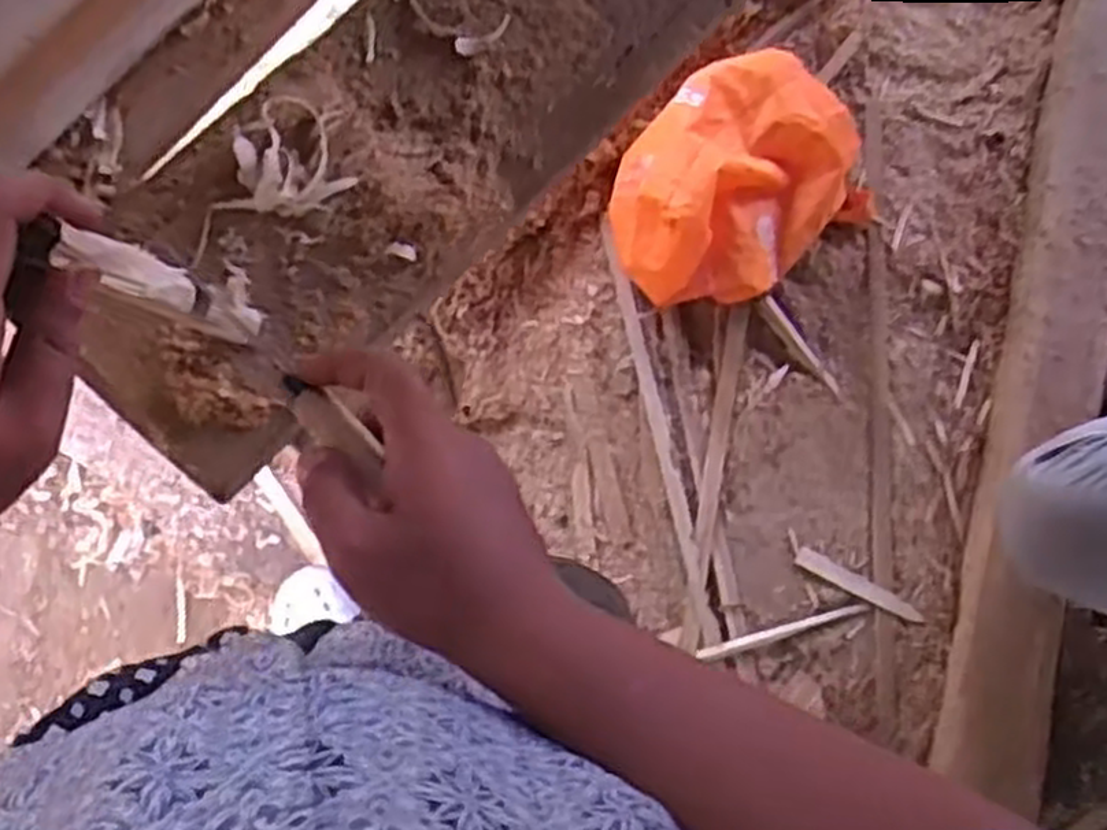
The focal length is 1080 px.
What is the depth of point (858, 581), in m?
1.317
